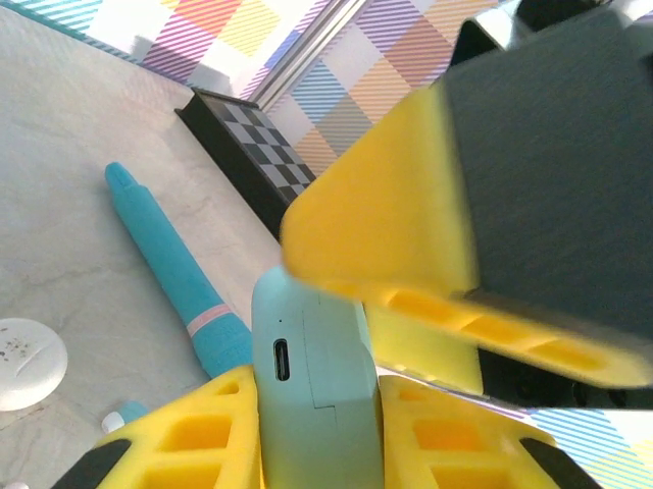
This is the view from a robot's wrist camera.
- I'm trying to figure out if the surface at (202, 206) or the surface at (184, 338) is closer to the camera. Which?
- the surface at (184, 338)
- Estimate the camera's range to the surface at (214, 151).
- 54.5 centimetres
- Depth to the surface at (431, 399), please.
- 7.7 centimetres
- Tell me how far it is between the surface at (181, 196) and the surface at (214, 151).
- 13.0 centimetres
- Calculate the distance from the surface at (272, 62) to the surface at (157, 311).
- 60.5 centimetres
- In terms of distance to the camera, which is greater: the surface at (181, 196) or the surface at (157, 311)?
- the surface at (181, 196)
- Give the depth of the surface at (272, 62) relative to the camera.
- 76.6 centimetres
